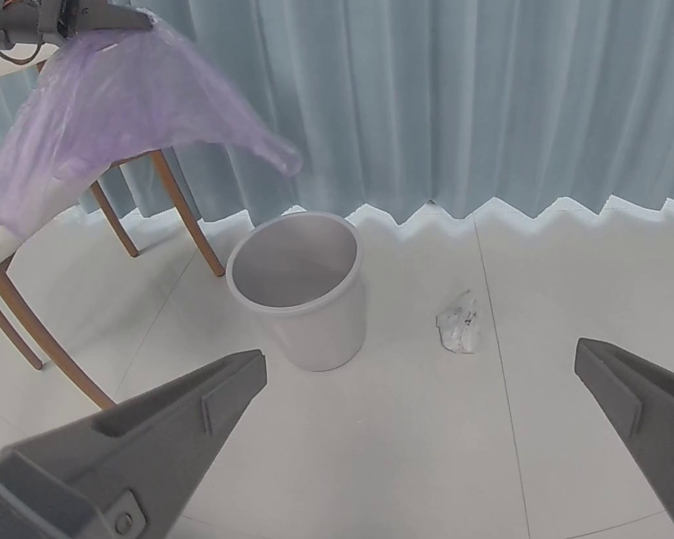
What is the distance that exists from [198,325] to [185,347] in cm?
6.1

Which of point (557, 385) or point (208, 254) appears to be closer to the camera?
point (557, 385)

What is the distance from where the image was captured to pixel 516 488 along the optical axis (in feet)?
1.45

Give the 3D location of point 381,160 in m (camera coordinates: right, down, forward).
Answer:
(0.102, -0.264, 0.793)

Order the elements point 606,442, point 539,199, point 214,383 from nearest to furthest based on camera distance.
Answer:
point 214,383
point 606,442
point 539,199

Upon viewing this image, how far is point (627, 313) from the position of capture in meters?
0.57

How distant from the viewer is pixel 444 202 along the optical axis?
86.1 centimetres

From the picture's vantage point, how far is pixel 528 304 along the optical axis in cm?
65.8

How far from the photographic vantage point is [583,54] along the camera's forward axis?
49.9 cm

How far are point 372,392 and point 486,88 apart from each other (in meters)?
0.67

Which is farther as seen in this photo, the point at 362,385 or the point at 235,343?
the point at 235,343

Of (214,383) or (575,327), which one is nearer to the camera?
(214,383)

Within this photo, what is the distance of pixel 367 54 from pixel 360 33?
0.05 m

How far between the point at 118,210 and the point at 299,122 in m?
0.75

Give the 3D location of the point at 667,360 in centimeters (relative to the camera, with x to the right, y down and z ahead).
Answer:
(62.7, 22.8, 47.3)

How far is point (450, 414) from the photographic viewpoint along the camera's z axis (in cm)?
55.5

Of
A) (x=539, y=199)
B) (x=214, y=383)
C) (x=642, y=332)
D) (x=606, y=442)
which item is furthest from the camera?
(x=539, y=199)

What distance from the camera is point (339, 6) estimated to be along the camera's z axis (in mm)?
590

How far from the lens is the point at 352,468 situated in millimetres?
529

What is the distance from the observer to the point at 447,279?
758 millimetres

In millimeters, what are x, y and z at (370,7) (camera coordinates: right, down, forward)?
(41, -507, 538)

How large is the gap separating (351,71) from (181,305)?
697 mm

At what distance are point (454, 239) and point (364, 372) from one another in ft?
1.37
